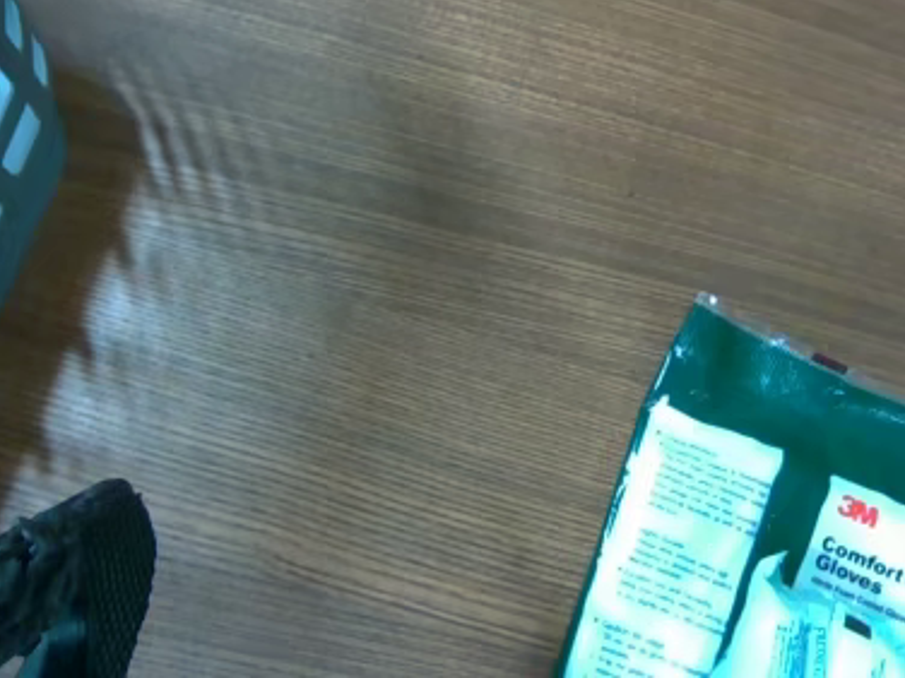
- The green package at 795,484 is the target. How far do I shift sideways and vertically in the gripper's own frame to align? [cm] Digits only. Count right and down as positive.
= [+8.8, +13.5]
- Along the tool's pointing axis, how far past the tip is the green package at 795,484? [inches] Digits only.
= 5.9
